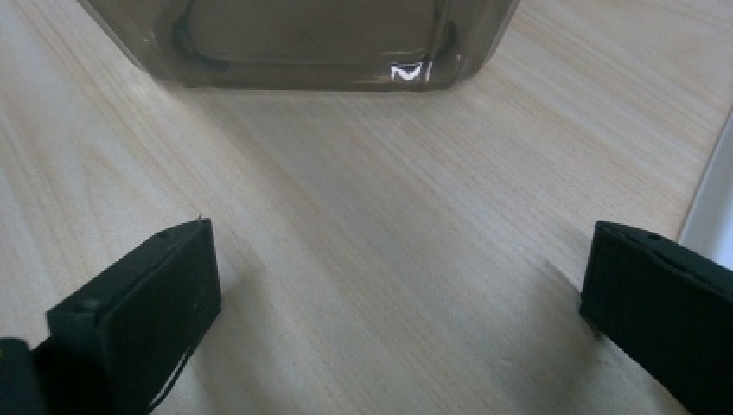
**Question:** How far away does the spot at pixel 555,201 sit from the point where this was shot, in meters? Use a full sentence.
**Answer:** Along the camera's viewing axis, the spot at pixel 555,201 is 0.11 meters out.

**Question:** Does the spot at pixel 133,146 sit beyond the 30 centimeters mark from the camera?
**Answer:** No.

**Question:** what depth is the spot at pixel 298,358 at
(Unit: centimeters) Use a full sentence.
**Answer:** Seen from the camera, the spot at pixel 298,358 lies at a depth of 9 centimeters.

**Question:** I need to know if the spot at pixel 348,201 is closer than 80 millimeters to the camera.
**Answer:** No.

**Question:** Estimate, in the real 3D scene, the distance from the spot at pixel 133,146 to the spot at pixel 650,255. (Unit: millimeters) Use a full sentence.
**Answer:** The distance of the spot at pixel 133,146 from the spot at pixel 650,255 is about 138 millimeters.

